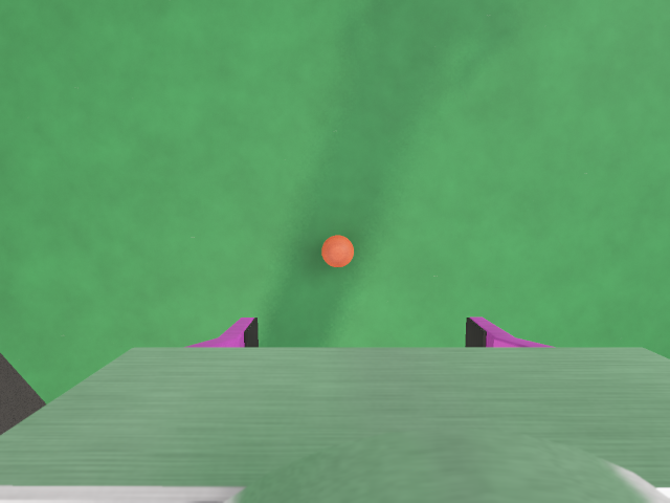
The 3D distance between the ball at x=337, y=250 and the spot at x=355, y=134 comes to 13 cm.
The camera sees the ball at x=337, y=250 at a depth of 36 cm.
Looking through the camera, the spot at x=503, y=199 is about 39 cm away.
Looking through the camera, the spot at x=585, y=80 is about 37 cm away.
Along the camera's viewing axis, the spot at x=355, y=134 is 38 cm out.
